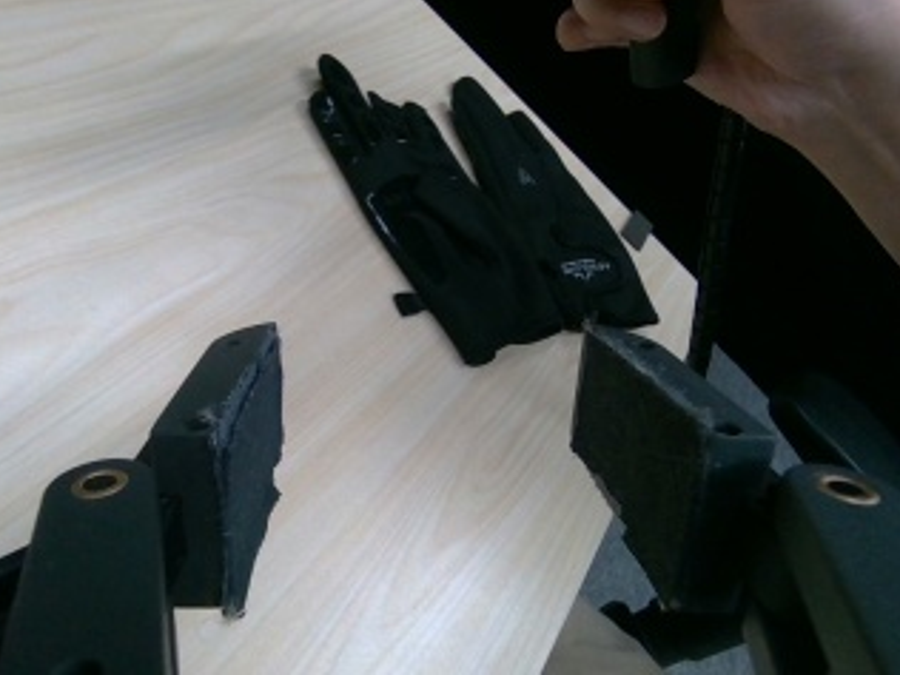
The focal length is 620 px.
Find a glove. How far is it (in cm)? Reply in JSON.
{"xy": [437, 223], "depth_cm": 36.5}
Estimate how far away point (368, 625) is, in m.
0.240
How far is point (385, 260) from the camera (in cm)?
34.4
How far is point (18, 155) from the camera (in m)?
0.268
